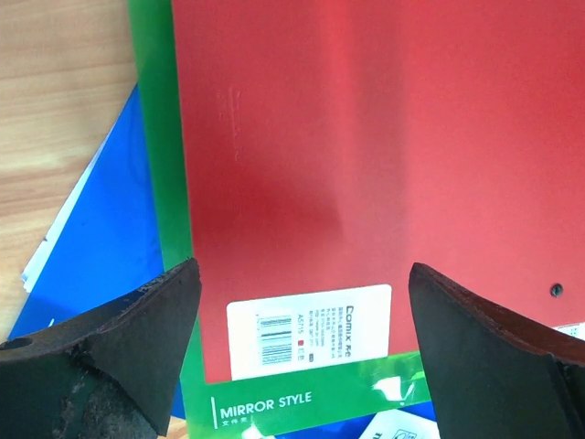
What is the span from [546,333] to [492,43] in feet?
0.490

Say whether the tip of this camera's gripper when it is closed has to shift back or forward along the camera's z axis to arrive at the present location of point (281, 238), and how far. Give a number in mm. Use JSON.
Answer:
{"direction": "forward", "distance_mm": 39}

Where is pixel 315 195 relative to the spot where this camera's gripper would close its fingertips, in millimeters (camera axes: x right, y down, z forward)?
(6, -30, 35)

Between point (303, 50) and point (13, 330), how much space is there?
0.191 meters

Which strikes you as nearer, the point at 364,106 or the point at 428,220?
the point at 364,106

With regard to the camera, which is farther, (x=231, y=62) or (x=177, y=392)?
(x=177, y=392)

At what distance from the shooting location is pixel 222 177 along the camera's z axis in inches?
6.98

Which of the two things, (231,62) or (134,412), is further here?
(231,62)

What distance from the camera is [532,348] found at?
0.237ft

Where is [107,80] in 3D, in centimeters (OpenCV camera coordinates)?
(-7.7, -5.8, 16.8)

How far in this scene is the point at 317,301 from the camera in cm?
20.3

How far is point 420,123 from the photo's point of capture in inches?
7.22

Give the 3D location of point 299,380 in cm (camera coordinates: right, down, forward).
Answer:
(0.4, 9.3, 22.6)

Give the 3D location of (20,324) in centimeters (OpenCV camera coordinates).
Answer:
(-13.3, 5.1, 19.5)

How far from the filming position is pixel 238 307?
7.81 inches

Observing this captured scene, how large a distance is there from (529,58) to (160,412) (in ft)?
0.703

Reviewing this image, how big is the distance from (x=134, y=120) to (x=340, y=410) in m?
0.199

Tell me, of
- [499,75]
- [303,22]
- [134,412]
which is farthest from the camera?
[499,75]

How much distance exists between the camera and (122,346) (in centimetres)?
8.6

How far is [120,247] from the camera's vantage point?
0.632 ft

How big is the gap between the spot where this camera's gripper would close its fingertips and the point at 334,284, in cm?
5.6

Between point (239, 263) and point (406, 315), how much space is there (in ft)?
0.318

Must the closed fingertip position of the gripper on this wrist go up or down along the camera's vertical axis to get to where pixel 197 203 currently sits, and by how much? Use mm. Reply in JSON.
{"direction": "up", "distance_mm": 26}

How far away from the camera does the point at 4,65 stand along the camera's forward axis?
15.9 centimetres

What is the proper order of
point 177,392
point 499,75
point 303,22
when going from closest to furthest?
point 303,22 < point 499,75 < point 177,392

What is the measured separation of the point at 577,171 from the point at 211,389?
232 mm

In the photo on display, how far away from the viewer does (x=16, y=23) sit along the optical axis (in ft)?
0.506
